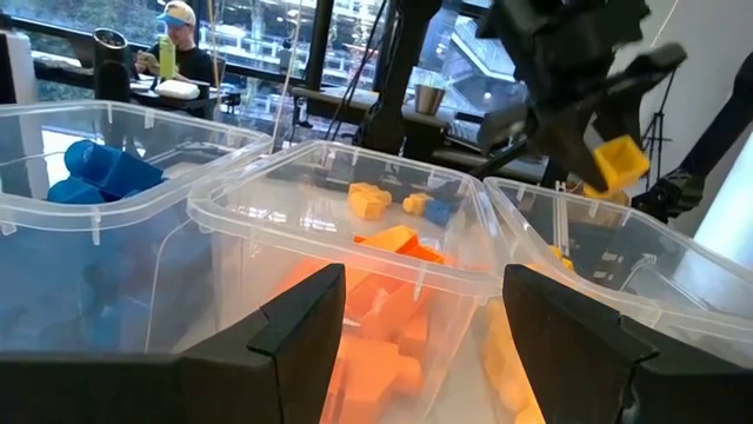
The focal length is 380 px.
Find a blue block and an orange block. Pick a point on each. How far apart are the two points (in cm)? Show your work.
Blue block: at (98, 164), depth: about 28.1 cm
Orange block: at (414, 335), depth: about 22.1 cm
Offset in the image plane: about 25.4 cm
Depth offset = 28.1 - 22.1 = 6.0 cm
Straight-line distance = sqrt(offset in the image plane^2 + depth offset^2) = sqrt(25.4^2 + 6.0^2) = 26.1 cm
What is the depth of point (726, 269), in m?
0.32
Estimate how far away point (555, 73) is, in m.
0.33
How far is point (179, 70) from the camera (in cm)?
242.7
